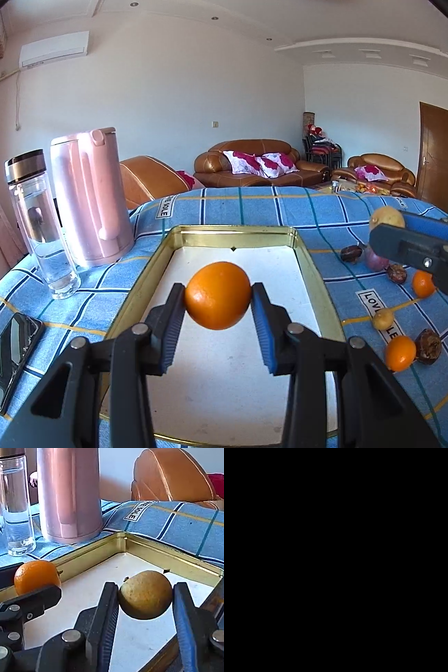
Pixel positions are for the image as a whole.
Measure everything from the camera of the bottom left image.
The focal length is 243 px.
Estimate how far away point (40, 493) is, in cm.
45.6
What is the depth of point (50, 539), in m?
0.478
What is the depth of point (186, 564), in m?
0.346
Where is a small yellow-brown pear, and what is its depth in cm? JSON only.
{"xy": [146, 594], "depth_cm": 11.0}
